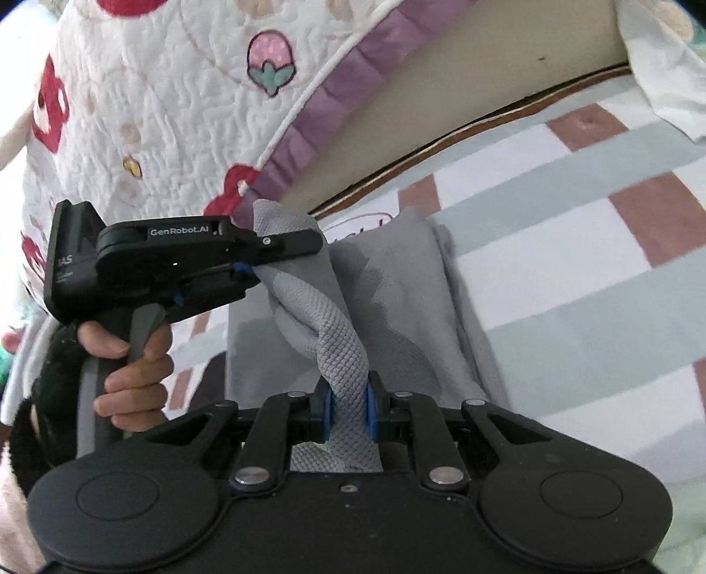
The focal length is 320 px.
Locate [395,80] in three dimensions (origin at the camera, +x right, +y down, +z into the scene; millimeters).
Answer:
(51, -243, 290)

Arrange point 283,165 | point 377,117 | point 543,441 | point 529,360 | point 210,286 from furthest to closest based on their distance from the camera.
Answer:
point 283,165, point 377,117, point 210,286, point 529,360, point 543,441

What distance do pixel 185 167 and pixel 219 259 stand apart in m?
0.324

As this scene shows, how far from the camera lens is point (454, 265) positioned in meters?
0.243

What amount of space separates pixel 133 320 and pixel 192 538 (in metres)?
0.184

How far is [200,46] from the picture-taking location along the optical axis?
0.263m

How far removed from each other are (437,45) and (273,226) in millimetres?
261

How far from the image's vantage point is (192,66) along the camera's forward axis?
28.3cm

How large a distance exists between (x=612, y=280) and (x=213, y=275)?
266 mm

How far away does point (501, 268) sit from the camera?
212 millimetres

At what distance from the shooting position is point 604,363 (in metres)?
0.135

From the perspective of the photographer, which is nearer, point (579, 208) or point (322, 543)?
point (322, 543)

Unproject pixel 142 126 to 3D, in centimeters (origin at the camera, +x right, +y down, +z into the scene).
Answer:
(-29.0, -25.5, 34.7)

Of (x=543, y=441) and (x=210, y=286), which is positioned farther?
(x=210, y=286)

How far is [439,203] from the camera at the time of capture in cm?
29.3

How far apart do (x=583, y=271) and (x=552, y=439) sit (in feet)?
0.505

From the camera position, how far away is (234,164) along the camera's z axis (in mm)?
394

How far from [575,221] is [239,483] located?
243 mm

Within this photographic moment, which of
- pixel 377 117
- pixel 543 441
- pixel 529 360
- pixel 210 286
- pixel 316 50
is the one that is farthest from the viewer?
pixel 377 117

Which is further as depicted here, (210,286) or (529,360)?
(210,286)

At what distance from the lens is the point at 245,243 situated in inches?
7.17

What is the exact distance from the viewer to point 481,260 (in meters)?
0.228

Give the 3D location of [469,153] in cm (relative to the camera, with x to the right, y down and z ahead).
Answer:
(12.7, -16.0, 30.2)
